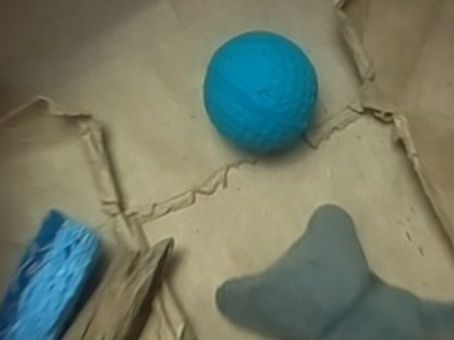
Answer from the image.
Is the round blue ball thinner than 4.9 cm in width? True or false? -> true
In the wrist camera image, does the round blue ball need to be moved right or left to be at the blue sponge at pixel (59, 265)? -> left
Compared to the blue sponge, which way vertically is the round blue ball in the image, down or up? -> up
